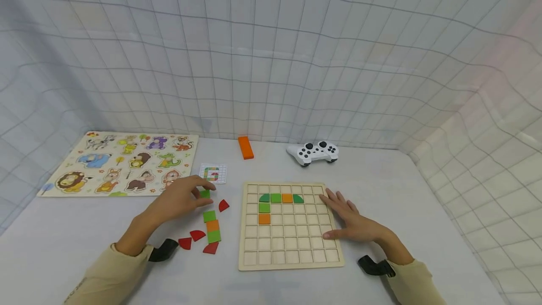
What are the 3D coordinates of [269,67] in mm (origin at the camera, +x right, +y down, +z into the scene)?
(-22, -218, 467)

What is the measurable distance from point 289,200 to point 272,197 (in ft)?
0.147

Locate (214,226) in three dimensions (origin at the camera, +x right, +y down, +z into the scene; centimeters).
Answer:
(-14.3, 17.9, 44.7)

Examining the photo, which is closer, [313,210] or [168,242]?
[168,242]

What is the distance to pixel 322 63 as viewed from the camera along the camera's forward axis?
463 mm

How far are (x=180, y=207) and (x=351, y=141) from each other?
543mm

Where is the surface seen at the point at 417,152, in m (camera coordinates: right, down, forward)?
(0.468, 0.000, 0.686)

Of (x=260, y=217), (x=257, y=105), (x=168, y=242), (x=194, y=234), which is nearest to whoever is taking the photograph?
(x=168, y=242)

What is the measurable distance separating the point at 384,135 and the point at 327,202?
1.114ft

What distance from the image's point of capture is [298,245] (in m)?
0.445

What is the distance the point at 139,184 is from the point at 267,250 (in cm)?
34.6

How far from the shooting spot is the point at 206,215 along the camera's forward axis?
0.463 metres

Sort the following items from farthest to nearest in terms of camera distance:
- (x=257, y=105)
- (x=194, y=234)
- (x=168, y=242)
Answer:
(x=257, y=105)
(x=194, y=234)
(x=168, y=242)

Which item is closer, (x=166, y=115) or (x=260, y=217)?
(x=260, y=217)

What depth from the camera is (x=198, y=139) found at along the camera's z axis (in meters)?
0.607

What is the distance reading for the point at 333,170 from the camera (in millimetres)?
612

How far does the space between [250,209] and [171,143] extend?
0.317 meters

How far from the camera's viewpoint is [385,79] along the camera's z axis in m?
0.510

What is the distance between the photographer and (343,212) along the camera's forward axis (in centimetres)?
47.4

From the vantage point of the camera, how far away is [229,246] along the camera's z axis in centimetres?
42.2

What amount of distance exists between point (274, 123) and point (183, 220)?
363 mm

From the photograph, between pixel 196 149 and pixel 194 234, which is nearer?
pixel 194 234

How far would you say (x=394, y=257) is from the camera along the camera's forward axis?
15.44 inches
